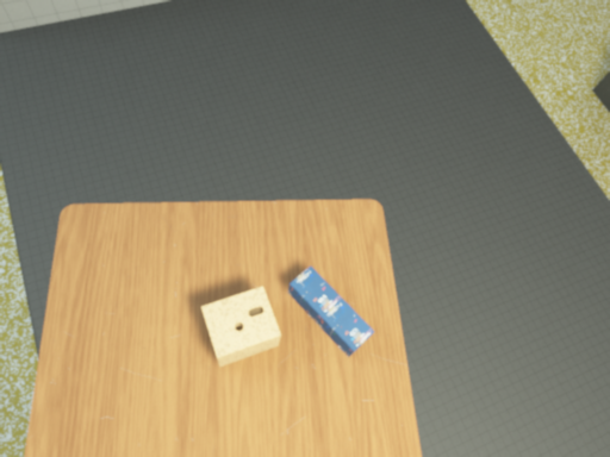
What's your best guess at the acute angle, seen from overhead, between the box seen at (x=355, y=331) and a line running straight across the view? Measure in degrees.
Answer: about 47°
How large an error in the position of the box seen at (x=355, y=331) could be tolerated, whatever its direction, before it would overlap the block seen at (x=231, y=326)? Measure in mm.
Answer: about 32 mm
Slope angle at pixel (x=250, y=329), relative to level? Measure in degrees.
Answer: about 1°
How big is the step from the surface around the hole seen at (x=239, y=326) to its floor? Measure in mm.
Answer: about 15 mm
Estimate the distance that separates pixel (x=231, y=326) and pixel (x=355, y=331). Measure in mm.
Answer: about 138 mm
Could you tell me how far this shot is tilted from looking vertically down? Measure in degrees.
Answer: about 26°
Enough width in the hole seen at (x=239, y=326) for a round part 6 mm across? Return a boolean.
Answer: true
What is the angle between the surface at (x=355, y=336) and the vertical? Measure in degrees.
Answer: about 89°
